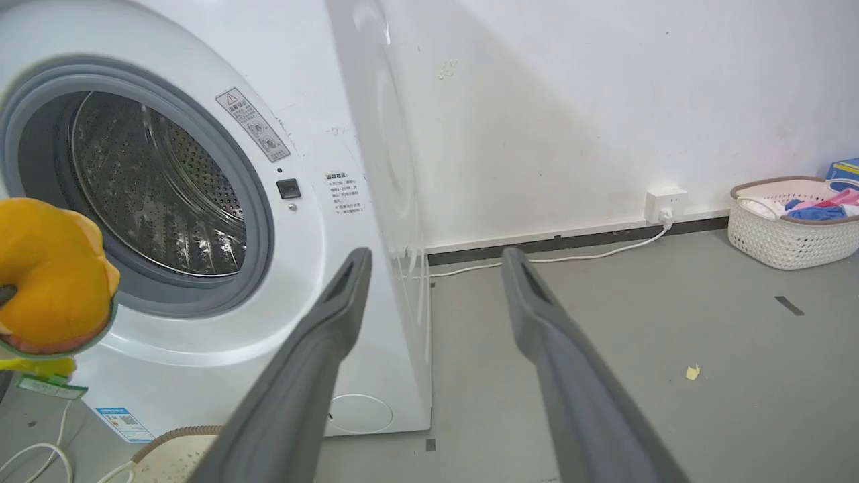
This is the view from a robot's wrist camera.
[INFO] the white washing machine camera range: 0.353 metres
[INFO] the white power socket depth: 0.881 metres
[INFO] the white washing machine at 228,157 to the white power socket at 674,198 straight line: 1.036 metres
